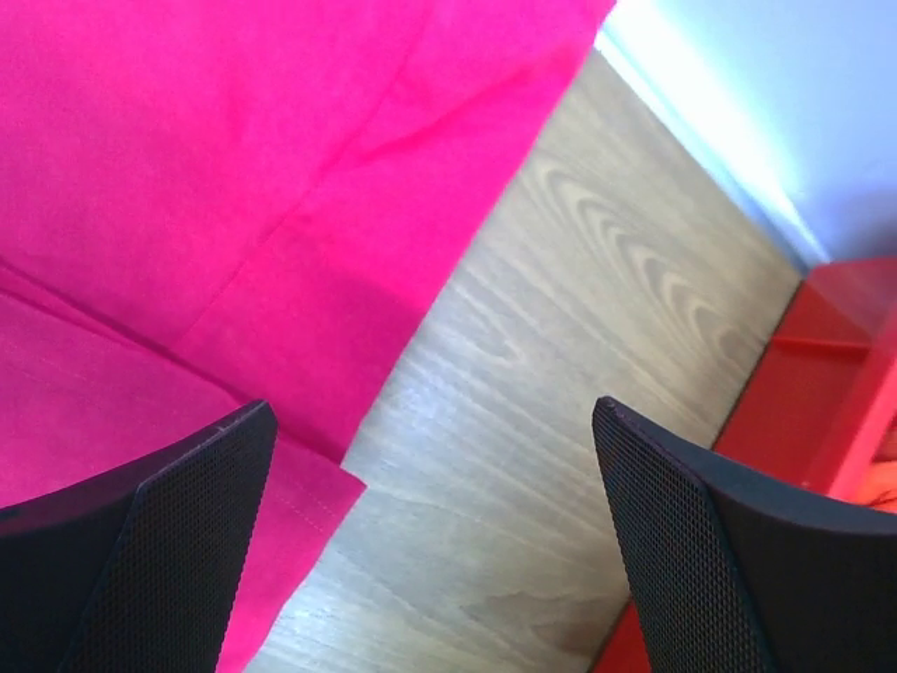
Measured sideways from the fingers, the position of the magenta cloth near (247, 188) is 2.5 inches left.
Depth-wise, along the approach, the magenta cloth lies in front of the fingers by 3.1 inches.
